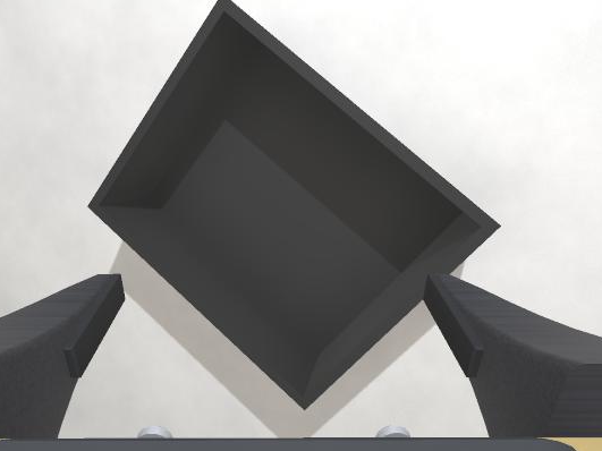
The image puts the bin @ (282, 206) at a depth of 25.8 cm.
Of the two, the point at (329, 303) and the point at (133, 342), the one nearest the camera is the point at (329, 303).
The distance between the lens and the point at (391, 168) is 24.0 cm.
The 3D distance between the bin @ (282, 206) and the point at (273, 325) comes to 7.5 cm.
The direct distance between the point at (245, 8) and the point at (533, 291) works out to 23.4 cm.
